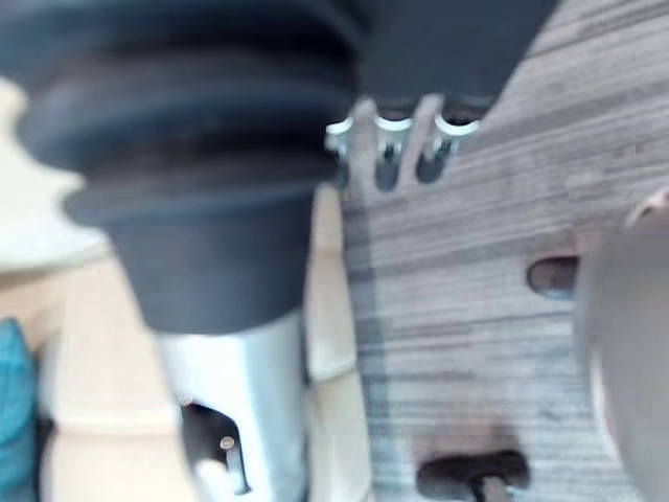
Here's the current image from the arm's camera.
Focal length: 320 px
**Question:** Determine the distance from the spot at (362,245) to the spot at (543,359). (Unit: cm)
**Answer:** 34.7 cm

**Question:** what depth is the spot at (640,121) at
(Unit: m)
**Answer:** 0.450 m

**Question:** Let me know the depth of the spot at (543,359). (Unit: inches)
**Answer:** 19.1 in

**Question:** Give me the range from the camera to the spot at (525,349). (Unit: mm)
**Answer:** 495 mm

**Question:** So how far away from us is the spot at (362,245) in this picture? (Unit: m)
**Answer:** 0.613 m

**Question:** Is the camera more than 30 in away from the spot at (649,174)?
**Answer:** no

